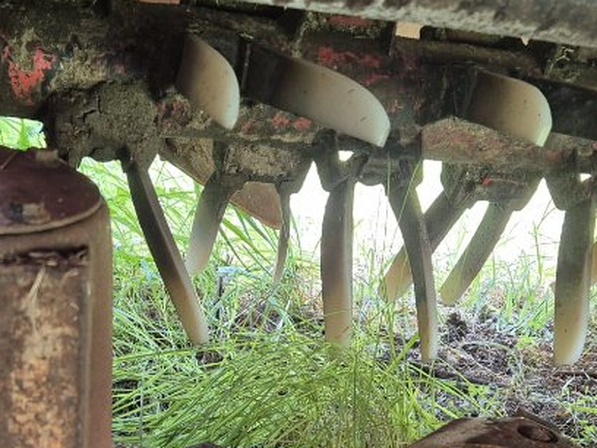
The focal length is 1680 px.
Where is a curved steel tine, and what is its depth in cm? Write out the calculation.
Position in the image: (416, 256)
Edge pixels: (401, 164), (433, 357)
Size in the image = √((433 - 401)² + (357 - 164)²) = 196 px
Actual size ≈ 14.8 cm
Distance from the camera = focal length × actual size / size in the image = 1680 × 14.8 / 196 = 126.9 cm
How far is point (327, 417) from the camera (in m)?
1.42
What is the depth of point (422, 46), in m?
1.18
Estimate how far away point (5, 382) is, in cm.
85.0
